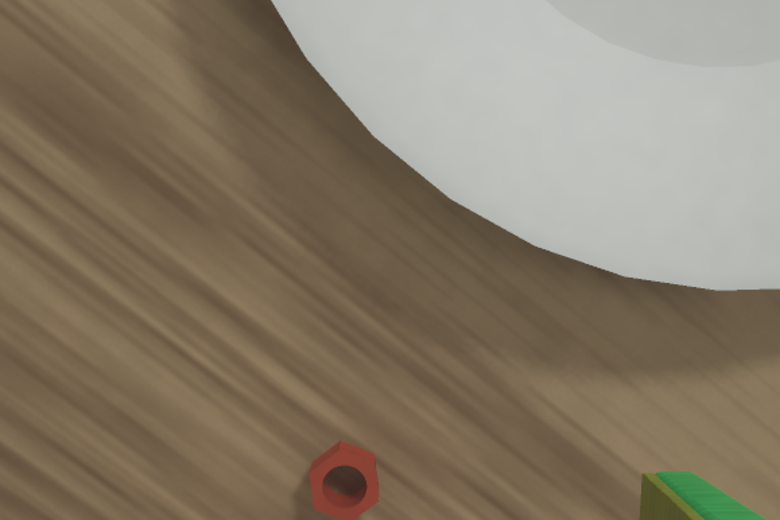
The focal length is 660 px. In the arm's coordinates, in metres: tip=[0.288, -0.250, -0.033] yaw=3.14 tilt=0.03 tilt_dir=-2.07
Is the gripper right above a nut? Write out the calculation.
Nut: at (337, 500)
Spot straight below the gripper: (328, 472)
Error right in the image ≈ 0.002 m
Error up in the image ≈ -0.004 m
Image right, in the arm's axes = (cos(yaw), sin(yaw)) = (cos(3.14), sin(3.14)) = (-1.000, 0.002)
Image up, in the arm's axes = (-sin(yaw), cos(yaw)) = (-0.002, -1.000)
Move = error right × image right + error up × image up = 0.002 × (-1.000, 0.002) + (-0.004) × (-0.002, -1.000) = (-0.002, 0.004) m
Target = tip + move = (0.288, -0.250) + (-0.002, 0.004) = (0.286, -0.246) m
Length of the move = √((-0.002)² + 0.004²) = 0.004 m
Lined up (within 0.02 m)? 0.004 < 0.02, so yes
